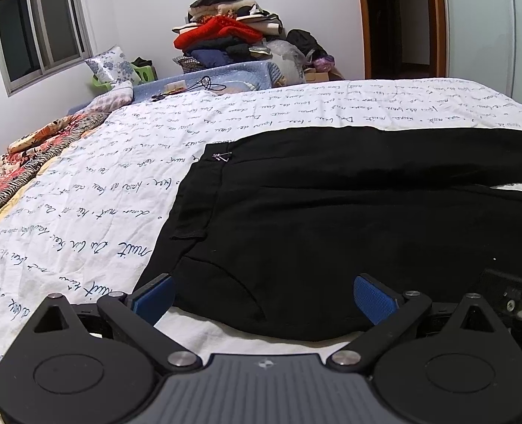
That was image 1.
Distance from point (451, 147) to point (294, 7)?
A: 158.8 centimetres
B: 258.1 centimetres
B

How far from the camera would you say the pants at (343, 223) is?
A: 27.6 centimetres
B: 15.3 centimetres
A

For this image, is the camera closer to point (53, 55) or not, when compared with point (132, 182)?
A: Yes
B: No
B

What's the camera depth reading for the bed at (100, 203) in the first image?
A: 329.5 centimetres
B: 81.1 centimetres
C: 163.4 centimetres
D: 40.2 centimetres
D

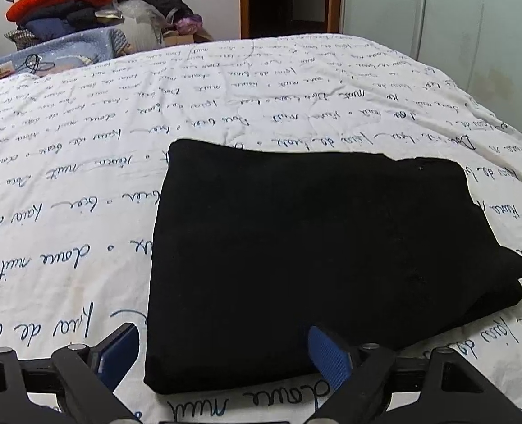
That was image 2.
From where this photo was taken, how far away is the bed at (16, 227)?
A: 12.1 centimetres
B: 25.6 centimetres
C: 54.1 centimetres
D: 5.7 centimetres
B

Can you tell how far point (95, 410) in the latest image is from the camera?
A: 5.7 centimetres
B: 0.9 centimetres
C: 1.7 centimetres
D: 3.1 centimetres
A

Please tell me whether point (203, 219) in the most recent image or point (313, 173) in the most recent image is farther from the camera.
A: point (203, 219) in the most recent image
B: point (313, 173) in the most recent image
B

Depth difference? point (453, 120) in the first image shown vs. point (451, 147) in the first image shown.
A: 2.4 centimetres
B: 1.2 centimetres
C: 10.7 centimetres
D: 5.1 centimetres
C

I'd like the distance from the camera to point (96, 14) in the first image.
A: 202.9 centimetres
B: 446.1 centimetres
A

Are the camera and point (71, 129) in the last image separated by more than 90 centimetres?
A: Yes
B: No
B

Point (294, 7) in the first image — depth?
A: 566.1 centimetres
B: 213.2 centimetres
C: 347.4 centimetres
B

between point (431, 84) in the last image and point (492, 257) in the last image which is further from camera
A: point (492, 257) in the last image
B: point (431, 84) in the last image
B

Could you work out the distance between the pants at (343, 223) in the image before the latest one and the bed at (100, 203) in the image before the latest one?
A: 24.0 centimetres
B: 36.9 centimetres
B

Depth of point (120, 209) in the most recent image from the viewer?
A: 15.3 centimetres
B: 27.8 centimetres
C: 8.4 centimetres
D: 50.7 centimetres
B

